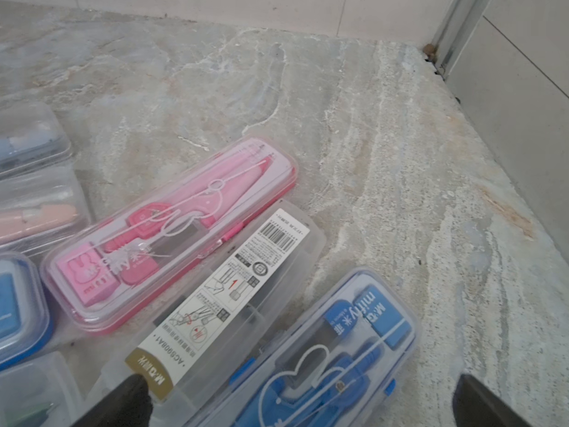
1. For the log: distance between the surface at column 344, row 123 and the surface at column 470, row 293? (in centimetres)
My estimate is 16.8 cm.
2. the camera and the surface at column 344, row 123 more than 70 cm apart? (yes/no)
no
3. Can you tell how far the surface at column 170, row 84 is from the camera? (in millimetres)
285 mm, roughly.
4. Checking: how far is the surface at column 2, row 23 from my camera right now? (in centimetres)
The camera is 30.4 cm from the surface at column 2, row 23.
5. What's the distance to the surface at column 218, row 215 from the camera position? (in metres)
About 0.192 m from the camera.
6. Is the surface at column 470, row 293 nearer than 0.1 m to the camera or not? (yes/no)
no
